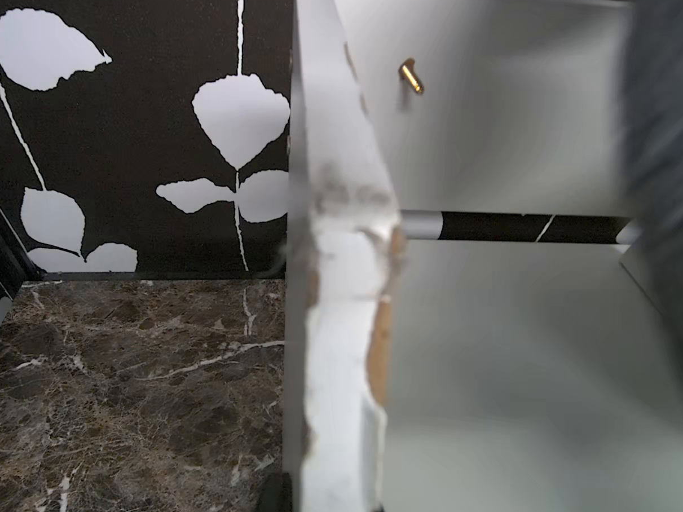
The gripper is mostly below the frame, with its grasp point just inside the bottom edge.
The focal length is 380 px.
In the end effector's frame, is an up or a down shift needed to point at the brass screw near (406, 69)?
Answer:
up
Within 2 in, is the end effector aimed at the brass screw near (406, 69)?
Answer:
no
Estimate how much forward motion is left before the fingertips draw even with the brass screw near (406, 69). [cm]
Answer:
9.3 cm
